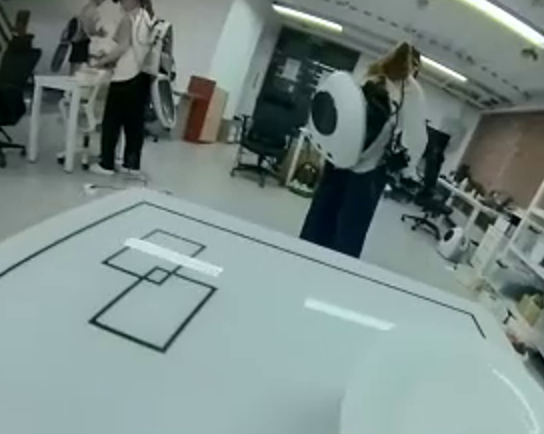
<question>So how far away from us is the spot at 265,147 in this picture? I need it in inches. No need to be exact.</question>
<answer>I'd say 155 inches.</answer>
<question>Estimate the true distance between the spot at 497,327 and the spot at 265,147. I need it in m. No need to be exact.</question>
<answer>Just about 3.76 metres.</answer>
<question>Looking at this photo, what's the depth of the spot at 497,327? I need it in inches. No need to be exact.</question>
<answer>I'd estimate 13 inches.</answer>
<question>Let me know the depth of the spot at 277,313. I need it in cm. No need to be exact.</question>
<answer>Approximately 28 centimetres.</answer>
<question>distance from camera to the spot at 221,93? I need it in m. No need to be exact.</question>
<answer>It's roughly 5.37 metres from the lens.</answer>
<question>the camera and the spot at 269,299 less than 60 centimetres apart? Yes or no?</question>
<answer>Yes.</answer>
